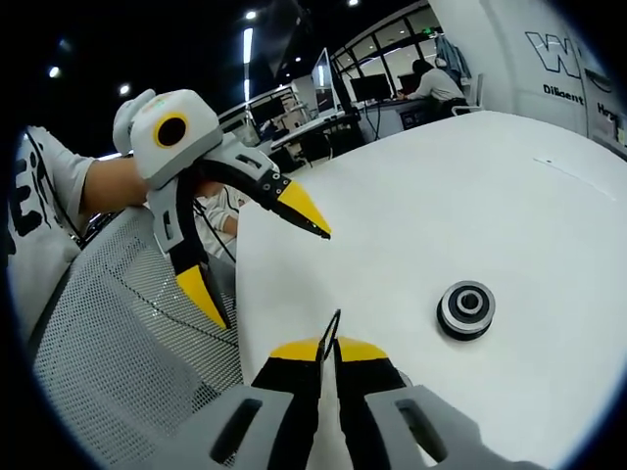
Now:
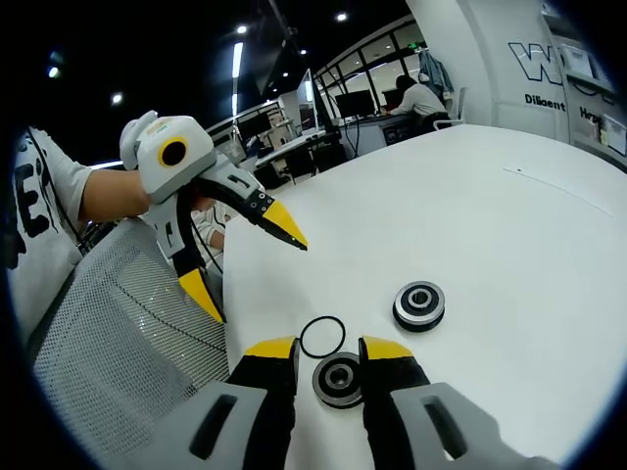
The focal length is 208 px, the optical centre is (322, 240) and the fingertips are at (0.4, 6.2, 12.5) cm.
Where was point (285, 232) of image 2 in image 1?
[304, 218]
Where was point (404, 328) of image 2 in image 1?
[449, 336]
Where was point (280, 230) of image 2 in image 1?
[298, 216]
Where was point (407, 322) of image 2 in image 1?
[454, 330]
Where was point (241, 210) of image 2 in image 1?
[252, 193]
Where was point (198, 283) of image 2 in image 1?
[198, 282]
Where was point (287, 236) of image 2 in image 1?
[307, 222]
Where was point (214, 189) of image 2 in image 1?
[221, 171]
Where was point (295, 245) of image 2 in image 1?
[316, 232]
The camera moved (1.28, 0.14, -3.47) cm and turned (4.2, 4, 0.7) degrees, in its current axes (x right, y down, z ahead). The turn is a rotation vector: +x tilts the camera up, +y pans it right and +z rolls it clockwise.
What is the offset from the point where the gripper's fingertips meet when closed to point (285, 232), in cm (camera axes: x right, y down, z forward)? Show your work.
Same point in image 1: (304, 218)
Lens distortion: small
Corrected for the turn = (304, 218) rotated by (-4.2, -4, -0.7) degrees = (289, 234)
Shift in x = 289 - 285 = 4 px, too small to triangulate
Depth ≈ 17.2 cm
Right of the camera = (x - centre x) · depth / focal length = (285 - 322) · 17.2 / 208 = -3.1 cm
Down from the camera = (y - centre y) · depth / focal length = (232 - 240) · 17.2 / 208 = -0.7 cm
Offset = (right, down, depth) - fingertips = (-3.1, -0.7, 17.2) - (0.4, 6.2, 12.5) = (-3.5, -6.9, 4.7) cm
Between the fingers? no
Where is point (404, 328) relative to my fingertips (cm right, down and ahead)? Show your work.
Same point in image 1: (449, 336)
Lens distortion: too large to triangulate
Depth ≈ 14.8 cm
Right of the camera ≈ 6.6 cm
Down from the camera ≈ 7.1 cm
Offset = (right, down, depth) - fingertips = (6.6, 7.1, 14.8) - (0.4, 6.2, 12.5) = (6.2, 0.9, 2.3) cm
Between the fingers? no
